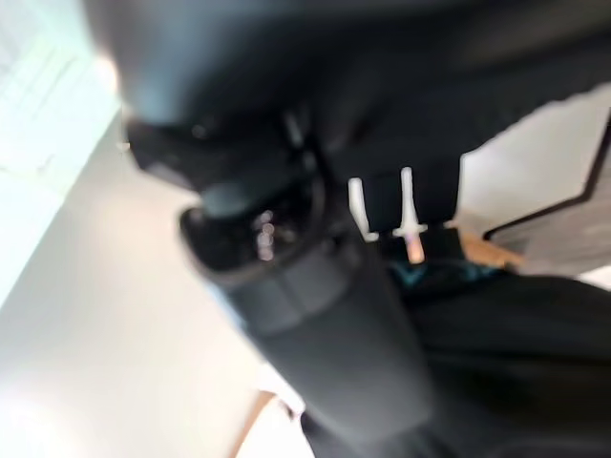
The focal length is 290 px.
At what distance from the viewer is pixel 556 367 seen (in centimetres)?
9.8

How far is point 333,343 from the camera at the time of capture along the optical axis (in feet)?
0.256

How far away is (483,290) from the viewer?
11.7cm

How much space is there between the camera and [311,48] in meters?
0.050

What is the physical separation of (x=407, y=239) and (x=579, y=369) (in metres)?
0.083

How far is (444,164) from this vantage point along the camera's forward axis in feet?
0.460

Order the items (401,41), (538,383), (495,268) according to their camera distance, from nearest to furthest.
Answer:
1. (401,41)
2. (538,383)
3. (495,268)

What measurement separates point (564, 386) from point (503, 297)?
0.034 meters

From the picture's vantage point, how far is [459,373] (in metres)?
0.101

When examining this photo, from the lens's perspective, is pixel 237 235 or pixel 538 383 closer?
pixel 237 235

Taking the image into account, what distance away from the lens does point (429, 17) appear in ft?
0.144

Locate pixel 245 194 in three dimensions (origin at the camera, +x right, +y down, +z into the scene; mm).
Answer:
(-14, -11, 68)

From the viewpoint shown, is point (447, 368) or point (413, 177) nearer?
point (447, 368)

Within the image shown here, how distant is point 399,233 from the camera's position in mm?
157

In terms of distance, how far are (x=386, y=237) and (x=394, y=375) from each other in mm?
81

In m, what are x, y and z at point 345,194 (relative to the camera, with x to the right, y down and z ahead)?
(0.010, -0.011, 0.069)

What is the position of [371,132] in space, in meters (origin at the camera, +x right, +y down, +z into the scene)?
(0.016, -0.025, 0.068)

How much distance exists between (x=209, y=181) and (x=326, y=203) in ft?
0.089

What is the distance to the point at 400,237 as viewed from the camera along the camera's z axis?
0.156 meters

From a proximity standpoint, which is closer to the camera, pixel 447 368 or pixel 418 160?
pixel 418 160

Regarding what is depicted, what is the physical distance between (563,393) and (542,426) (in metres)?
0.013

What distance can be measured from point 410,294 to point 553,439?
0.062 metres

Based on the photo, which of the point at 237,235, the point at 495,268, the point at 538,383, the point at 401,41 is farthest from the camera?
the point at 495,268
